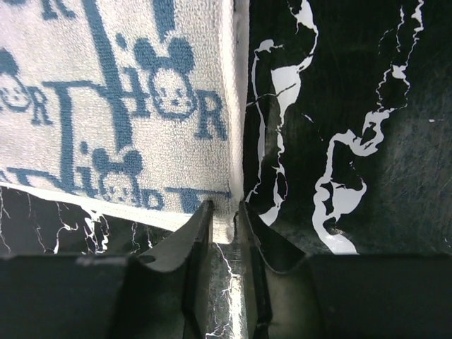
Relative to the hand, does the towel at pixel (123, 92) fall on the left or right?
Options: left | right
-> left
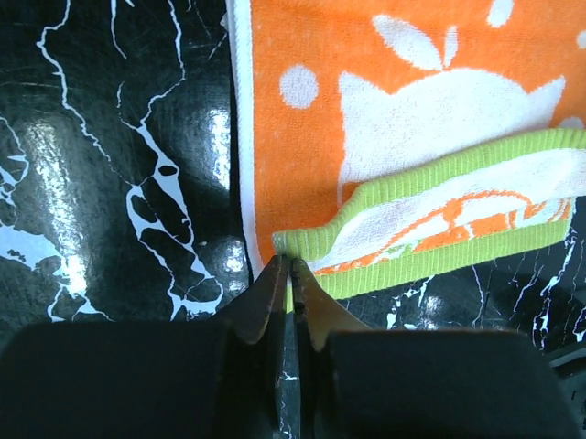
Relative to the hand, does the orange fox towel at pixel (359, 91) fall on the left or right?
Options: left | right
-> right
